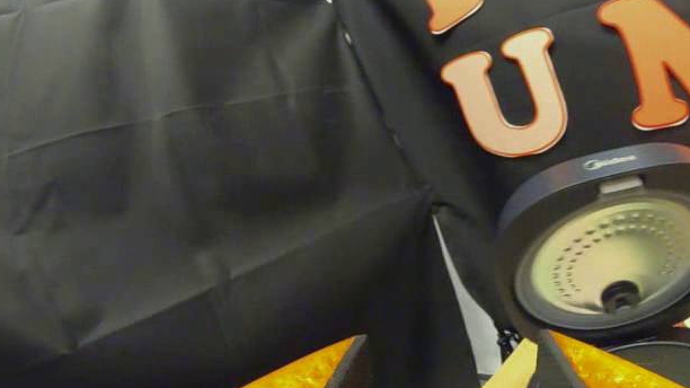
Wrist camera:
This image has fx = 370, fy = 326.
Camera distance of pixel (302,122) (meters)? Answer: 0.888
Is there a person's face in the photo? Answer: No, there is no person's face in view.
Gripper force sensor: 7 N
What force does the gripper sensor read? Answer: 7 N
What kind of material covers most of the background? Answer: Creased black fabric or sheeting
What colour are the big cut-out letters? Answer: The big letters are orange.
